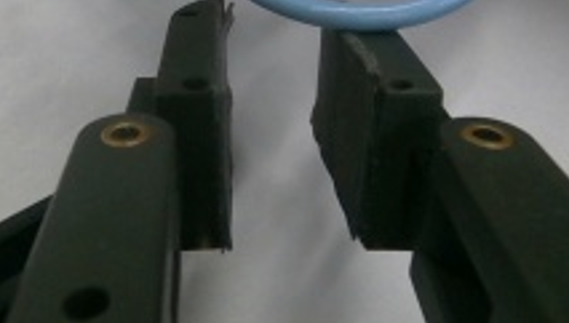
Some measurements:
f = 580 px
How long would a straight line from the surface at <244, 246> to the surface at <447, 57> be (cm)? About 7.4 centimetres
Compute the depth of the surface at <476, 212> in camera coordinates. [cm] About 6.5 centimetres
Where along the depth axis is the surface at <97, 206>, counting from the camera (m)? About 0.060 metres
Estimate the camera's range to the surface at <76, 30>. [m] About 0.125 metres
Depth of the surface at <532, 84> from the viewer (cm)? About 15.3 centimetres
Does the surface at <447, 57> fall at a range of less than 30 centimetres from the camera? Yes
